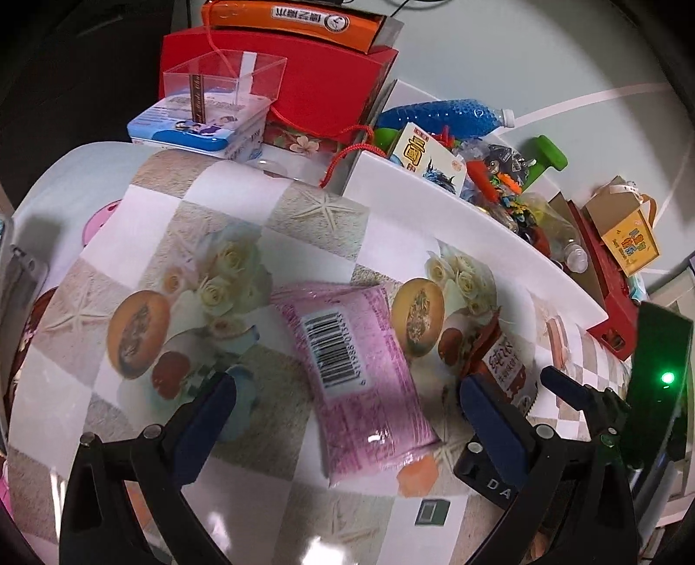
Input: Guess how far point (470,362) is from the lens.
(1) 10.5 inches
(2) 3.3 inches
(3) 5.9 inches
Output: (3)
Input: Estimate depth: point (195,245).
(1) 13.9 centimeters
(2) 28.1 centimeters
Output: (1)
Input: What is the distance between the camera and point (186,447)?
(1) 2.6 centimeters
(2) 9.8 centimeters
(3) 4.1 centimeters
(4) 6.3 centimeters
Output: (4)
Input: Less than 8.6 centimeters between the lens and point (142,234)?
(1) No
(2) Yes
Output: (1)
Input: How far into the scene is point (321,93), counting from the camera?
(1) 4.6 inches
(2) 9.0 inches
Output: (2)
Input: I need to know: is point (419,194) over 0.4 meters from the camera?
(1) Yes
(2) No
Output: (2)
